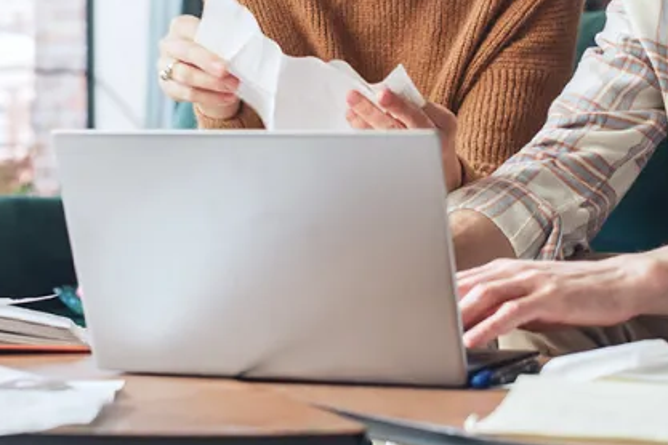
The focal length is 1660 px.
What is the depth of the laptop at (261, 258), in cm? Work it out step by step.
Edge pixels: (70, 252), (453, 258)
Physical span ≈ 27.5 cm
Apparent span = √((453 − 70)² + (258 − 252)²) = 383 px
Distance = focal length × physical span / apparent span = 1660 × 27.5 / 383 = 119.2 cm
